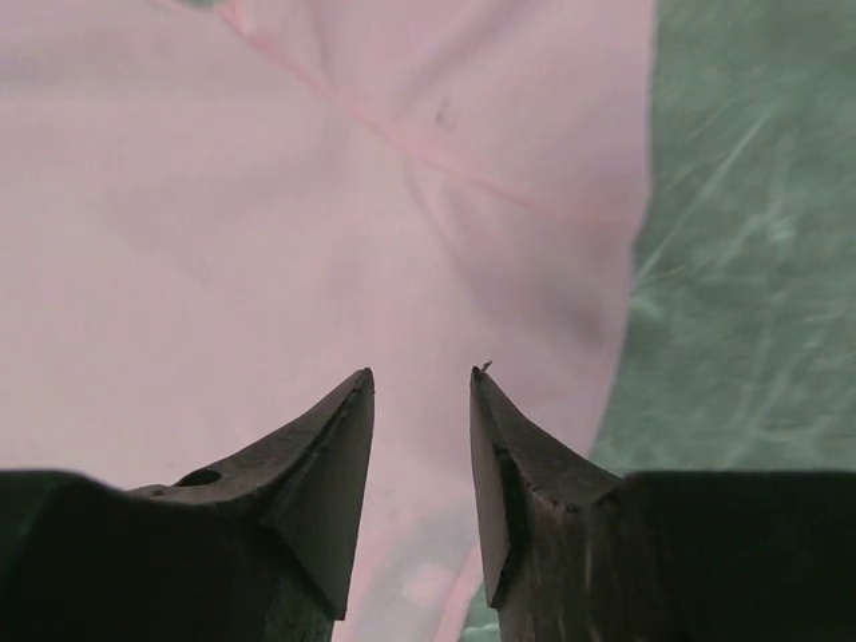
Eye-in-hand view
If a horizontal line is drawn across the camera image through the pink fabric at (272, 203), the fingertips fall below it.
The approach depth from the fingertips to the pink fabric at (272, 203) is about 9.3 cm.
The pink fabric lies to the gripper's left.
